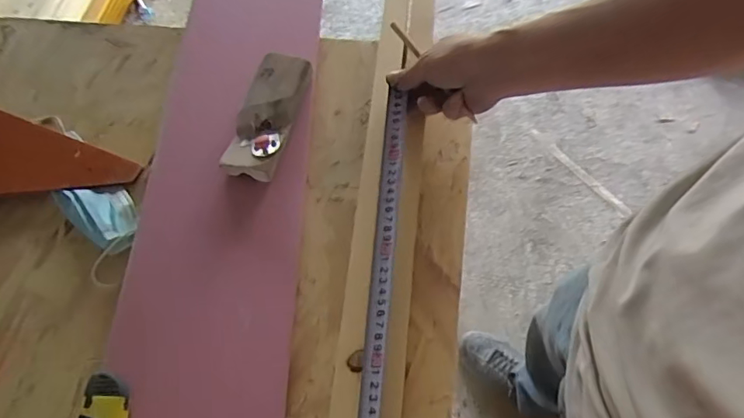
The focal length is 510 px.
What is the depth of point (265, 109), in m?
0.541
